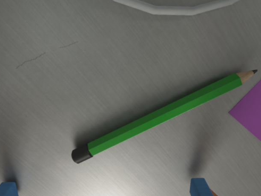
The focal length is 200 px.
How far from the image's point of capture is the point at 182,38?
96mm

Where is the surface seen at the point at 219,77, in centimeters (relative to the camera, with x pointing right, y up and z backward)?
(4.6, 1.0, -10.3)

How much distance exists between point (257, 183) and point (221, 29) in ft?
0.32

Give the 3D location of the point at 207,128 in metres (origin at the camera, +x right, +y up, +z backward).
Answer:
(0.043, -0.017, -0.112)

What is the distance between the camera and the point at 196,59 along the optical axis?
100mm

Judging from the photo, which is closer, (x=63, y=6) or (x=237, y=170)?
(x=63, y=6)

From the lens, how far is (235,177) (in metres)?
0.12

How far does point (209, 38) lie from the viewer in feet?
0.32

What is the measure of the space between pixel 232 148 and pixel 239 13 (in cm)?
7.3

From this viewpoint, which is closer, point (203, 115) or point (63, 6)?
point (63, 6)

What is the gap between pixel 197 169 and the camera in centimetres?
12.0

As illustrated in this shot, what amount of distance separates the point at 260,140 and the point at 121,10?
0.10 meters

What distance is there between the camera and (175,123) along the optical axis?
0.361 ft

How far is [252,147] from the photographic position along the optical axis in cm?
11.7

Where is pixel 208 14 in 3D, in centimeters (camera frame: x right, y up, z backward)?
(3.7, 3.9, -9.4)

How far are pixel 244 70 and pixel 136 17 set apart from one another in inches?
2.39

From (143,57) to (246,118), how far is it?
0.220 ft

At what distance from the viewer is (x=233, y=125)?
0.11 metres

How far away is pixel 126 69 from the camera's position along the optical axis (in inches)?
3.91
